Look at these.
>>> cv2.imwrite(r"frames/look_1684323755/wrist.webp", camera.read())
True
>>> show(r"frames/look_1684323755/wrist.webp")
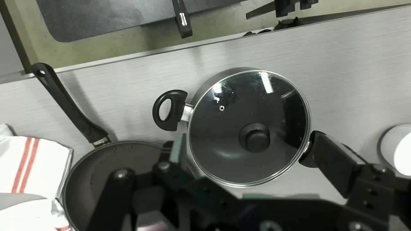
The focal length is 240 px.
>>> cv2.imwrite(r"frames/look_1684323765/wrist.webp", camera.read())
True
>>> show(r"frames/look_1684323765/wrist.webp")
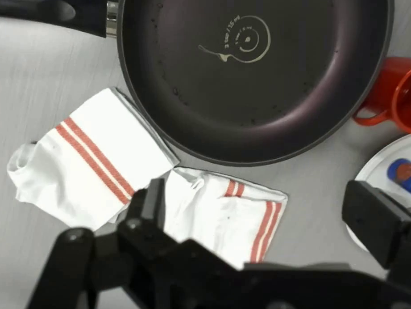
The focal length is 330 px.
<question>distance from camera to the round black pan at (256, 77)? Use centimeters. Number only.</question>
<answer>44</answer>
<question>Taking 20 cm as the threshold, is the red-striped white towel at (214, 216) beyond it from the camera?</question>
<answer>yes</answer>
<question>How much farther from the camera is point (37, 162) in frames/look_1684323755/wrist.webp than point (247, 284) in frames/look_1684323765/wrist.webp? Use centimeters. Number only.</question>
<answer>44</answer>
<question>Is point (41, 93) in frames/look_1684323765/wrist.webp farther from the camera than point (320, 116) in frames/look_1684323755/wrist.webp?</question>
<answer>no</answer>
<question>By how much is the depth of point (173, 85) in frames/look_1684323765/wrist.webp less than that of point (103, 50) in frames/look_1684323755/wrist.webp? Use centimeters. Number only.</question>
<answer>86</answer>
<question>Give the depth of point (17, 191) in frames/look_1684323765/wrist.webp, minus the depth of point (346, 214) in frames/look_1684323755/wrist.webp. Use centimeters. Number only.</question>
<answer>37</answer>
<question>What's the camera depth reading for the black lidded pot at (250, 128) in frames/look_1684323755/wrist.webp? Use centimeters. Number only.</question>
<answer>43</answer>
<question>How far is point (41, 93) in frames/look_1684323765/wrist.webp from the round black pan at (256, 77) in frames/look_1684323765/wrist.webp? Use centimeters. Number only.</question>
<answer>28</answer>
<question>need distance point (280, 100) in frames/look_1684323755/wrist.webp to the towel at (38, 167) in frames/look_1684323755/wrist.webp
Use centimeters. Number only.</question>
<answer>54</answer>
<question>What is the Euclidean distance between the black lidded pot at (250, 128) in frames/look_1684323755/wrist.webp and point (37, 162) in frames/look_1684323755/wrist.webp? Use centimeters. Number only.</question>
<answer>47</answer>
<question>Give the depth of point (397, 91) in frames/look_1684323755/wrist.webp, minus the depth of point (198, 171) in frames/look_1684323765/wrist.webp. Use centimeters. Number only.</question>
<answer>9</answer>
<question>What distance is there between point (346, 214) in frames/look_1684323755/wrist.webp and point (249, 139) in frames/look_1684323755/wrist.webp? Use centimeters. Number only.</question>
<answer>35</answer>
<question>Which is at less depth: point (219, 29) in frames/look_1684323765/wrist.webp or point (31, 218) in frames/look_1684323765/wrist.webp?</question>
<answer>point (219, 29) in frames/look_1684323765/wrist.webp</answer>
